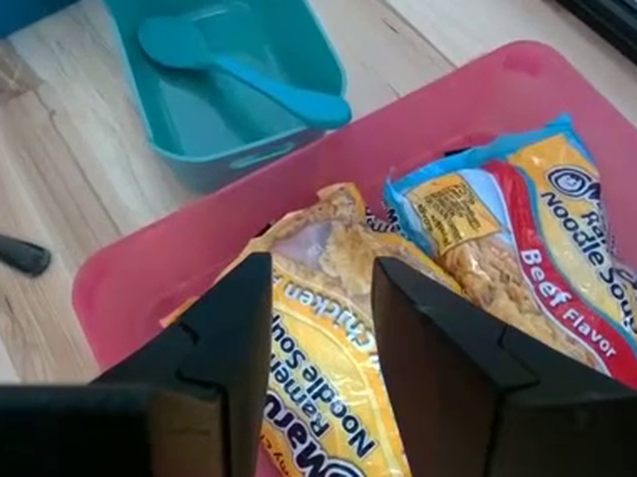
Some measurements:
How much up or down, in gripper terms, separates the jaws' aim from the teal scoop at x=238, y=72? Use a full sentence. In the eye-in-hand camera, the up/down gap between the gripper's aim and the teal scoop at x=238, y=72 is 0.008 m up.
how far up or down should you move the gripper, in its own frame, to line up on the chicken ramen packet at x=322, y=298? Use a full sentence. In the gripper's frame, the chicken ramen packet at x=322, y=298 sits relative to its pointing line, up or down, at 0.076 m down.
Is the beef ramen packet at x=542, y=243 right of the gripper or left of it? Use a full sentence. In the photo, the beef ramen packet at x=542, y=243 is found to the right of the gripper.
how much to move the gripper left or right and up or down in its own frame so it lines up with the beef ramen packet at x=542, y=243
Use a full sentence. The in-plane displacement from the gripper axis to the beef ramen packet at x=542, y=243 amounts to 0.107 m right and 0.052 m down.
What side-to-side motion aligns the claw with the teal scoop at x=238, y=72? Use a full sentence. The side-to-side move that centers the gripper on the teal scoop at x=238, y=72 is 0.030 m left.
